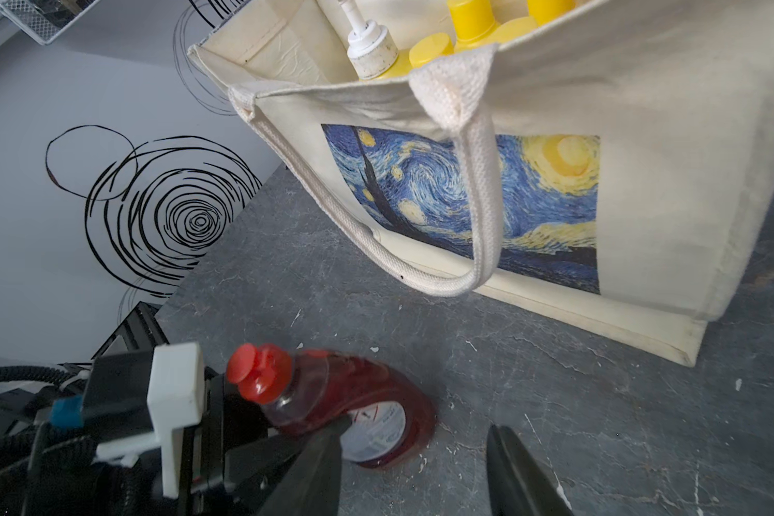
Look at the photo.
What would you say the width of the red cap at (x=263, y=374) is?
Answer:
~3.4 centimetres
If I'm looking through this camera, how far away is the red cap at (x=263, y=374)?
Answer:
~19.5 centimetres
